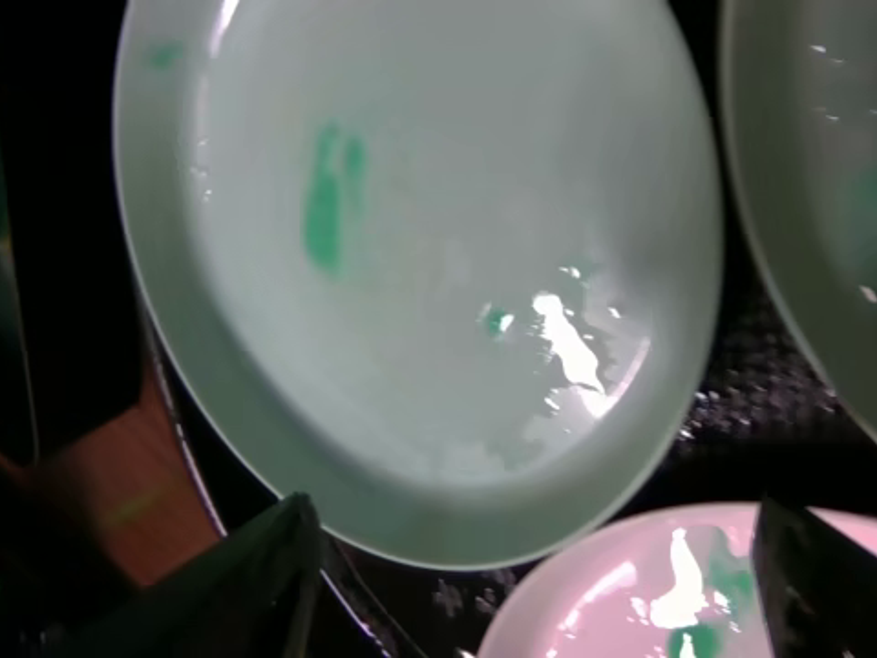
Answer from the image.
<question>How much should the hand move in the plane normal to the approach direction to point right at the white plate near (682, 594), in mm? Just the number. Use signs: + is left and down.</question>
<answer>(-40, 55)</answer>
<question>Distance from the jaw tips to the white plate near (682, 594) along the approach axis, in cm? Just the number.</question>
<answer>3.8</answer>
